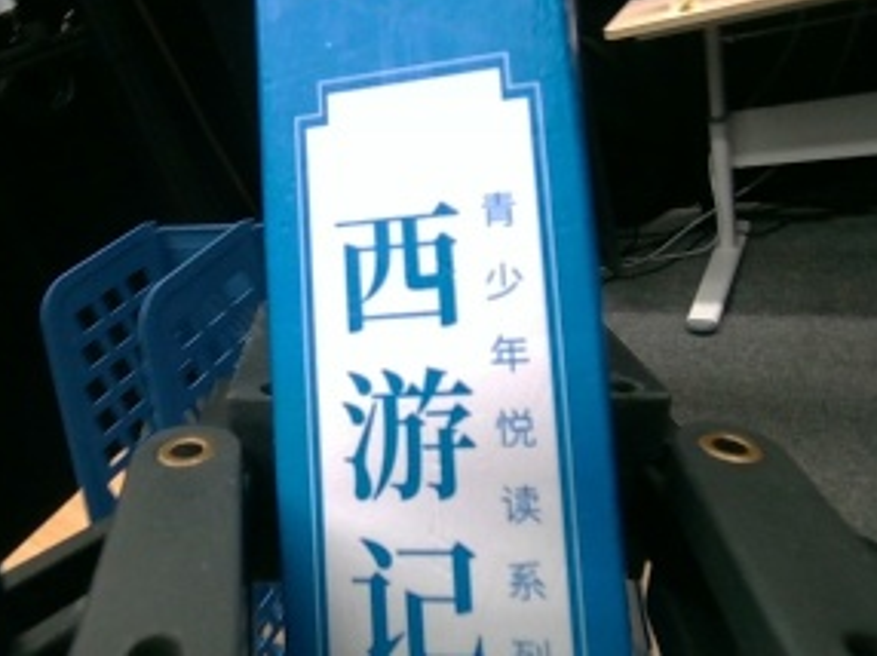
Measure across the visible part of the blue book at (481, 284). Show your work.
Actual size ≈ 3.4 cm
Edge pixels: (267, 297), (600, 278)
Apparent size = √((600 − 267)² + (297 − 278)²) = 334 px
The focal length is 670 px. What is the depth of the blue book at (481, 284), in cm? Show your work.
Distance = focal length × actual size / apparent size = 670 × 3.4 / 334 = 6.8 cm
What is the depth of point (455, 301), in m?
0.07
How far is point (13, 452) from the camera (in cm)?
136.7
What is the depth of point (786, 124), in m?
1.60
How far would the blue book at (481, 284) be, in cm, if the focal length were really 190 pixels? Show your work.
Distance = focal length × actual size / apparent size = 190 × 3.4 / 334 = 1.9 cm
